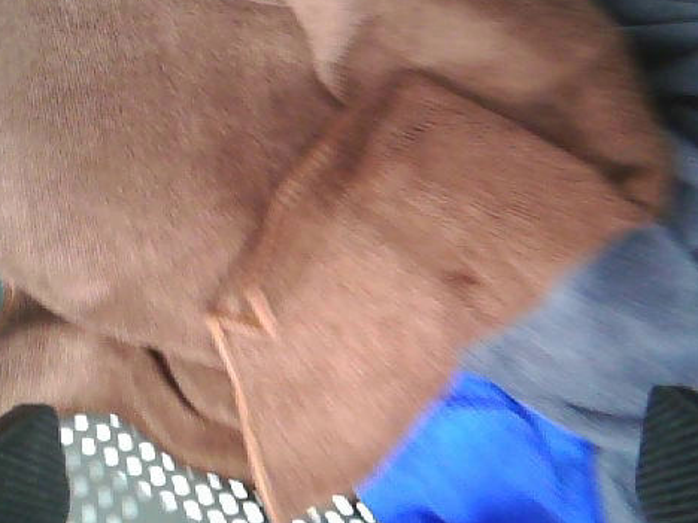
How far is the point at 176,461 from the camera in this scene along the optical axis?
0.30 m

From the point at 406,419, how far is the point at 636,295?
83mm

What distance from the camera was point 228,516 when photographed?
0.911 feet

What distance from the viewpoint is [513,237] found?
0.22 metres

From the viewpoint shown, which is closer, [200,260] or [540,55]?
[540,55]

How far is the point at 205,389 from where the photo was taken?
0.28m

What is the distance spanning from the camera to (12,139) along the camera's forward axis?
26.0 cm

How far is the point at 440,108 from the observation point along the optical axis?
215 millimetres

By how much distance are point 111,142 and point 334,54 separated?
0.310 ft

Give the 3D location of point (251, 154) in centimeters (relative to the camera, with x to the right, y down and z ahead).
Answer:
(-3.2, -3.5, 23.9)

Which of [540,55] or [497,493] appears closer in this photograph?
[540,55]

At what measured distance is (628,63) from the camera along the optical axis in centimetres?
20.5

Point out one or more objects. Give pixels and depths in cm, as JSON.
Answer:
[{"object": "blue cloth", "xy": [506, 504], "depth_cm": 25.5}, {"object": "reddish-brown plush towel", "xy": [319, 213], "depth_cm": 21.0}]

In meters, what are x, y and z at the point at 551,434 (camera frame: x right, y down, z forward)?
(0.069, 0.059, 0.255)

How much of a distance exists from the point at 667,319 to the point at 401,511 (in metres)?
0.12

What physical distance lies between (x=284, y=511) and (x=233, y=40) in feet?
0.52

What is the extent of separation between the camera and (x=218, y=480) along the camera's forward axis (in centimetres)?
29.3
